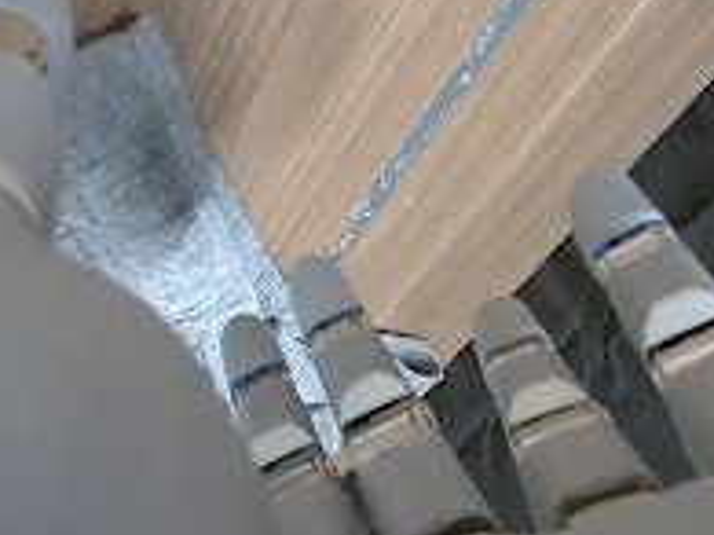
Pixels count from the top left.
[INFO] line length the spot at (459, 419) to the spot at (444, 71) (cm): 35.0
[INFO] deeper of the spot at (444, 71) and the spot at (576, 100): spot at (576, 100)
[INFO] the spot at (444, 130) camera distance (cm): 33.0
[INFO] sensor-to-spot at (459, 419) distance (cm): 60.2
